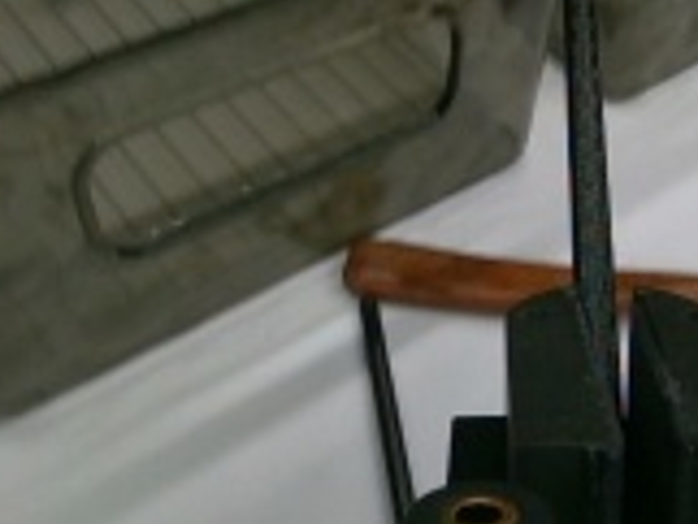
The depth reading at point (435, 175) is 0.24 m.
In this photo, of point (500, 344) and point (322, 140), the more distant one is point (322, 140).
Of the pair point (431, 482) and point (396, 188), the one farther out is point (396, 188).
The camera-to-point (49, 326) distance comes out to 0.19 m.
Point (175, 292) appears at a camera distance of 0.21 m.
